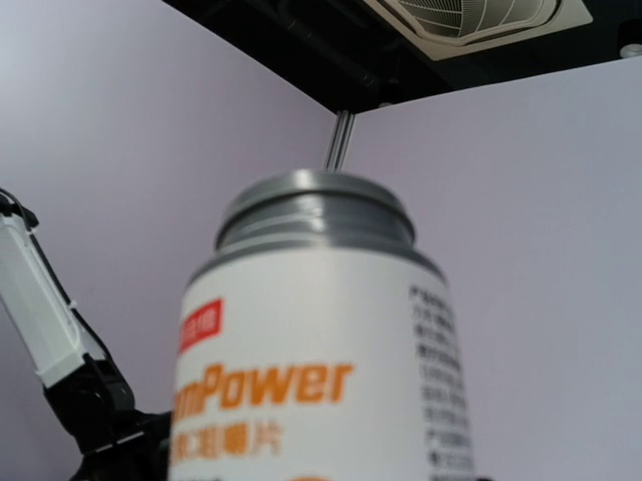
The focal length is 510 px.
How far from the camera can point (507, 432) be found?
70.2cm

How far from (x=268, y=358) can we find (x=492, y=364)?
76.6 centimetres

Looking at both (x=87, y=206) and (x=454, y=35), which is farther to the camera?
(x=454, y=35)

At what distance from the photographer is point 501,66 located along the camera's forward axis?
6.768 ft

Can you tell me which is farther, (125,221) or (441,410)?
(125,221)

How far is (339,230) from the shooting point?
3.26 inches

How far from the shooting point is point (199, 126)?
99.0cm

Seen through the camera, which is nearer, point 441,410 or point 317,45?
point 441,410

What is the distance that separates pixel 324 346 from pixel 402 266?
0.020 metres

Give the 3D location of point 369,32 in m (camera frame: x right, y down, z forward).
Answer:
(0.260, -1.011, 2.370)

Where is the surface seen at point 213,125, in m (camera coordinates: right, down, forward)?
(-0.208, -0.233, 1.010)

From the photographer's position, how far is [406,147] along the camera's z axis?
1062mm

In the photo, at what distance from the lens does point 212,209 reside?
3.328 feet

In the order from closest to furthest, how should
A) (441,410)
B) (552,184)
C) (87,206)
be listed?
1. (441,410)
2. (552,184)
3. (87,206)

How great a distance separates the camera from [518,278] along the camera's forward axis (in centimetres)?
77.6

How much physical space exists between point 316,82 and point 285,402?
230.7 centimetres

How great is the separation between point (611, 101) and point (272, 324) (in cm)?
85.4

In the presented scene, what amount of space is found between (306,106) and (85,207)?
56.7 centimetres

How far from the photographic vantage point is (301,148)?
1.169 metres

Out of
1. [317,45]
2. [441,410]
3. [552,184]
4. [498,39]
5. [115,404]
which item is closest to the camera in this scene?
[441,410]

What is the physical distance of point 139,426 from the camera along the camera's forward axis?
436 mm

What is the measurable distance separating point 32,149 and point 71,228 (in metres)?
0.149

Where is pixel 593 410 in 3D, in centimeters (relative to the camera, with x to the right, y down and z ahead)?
(37.4, 22.8, 62.1)
